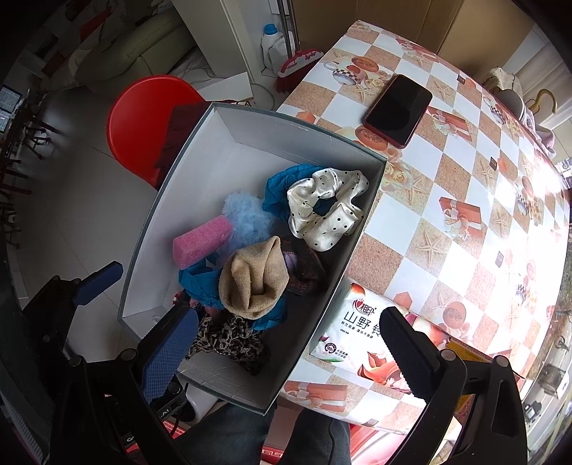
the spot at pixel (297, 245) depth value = 22.3 cm
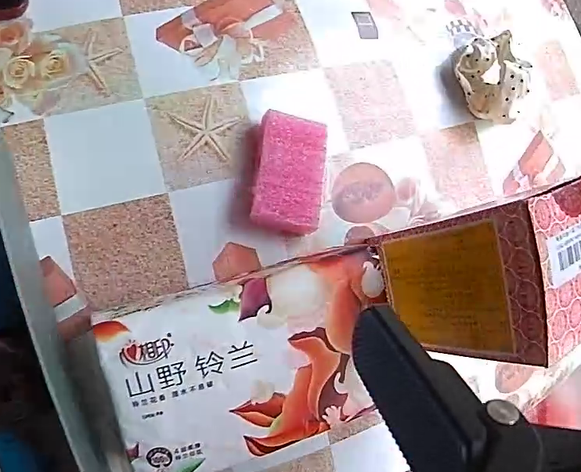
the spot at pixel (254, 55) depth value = 31.7 cm
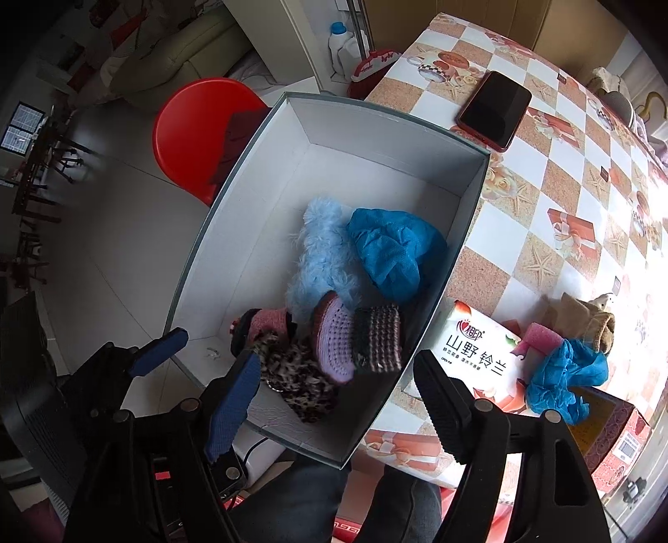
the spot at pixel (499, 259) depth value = 24.5 cm
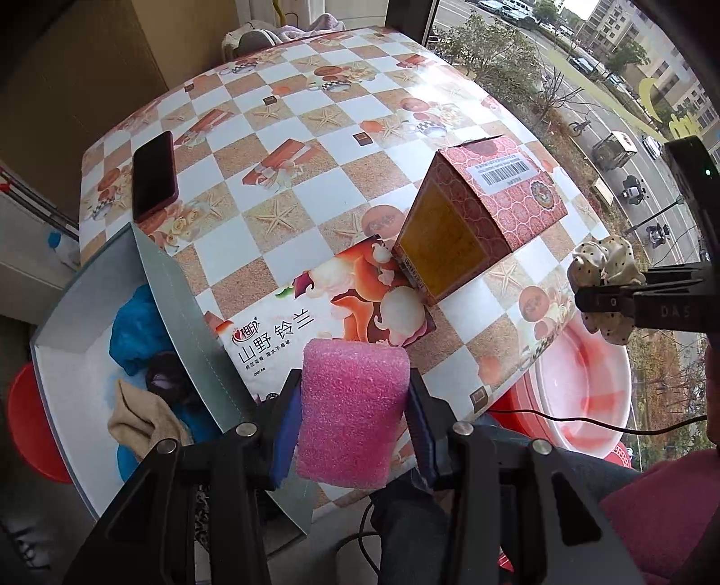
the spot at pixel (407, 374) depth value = 10.5 cm
